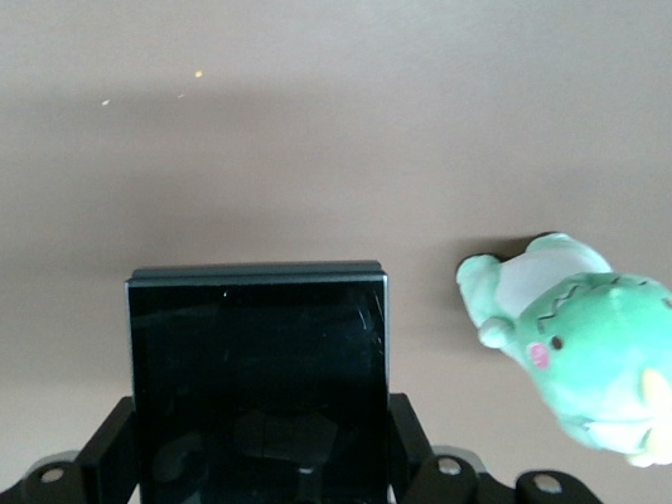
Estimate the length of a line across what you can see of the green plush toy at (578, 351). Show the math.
True size ≈ 9.6 cm
Endpoints: (538, 389), (653, 281)
Apparent size = √((653 - 538)² + (389 - 281)²) = 158 px
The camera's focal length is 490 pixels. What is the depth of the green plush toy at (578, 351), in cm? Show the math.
Distance from the camera = focal length · true size / apparent size = 490 · 9.6 / 158 = 29.8 cm
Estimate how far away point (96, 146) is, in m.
0.41
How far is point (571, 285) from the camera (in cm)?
30.7
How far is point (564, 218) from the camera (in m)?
0.43
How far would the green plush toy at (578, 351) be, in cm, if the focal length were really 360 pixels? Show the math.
Distance from the camera = focal length · true size / apparent size = 360 · 9.6 / 158 = 21.9 cm
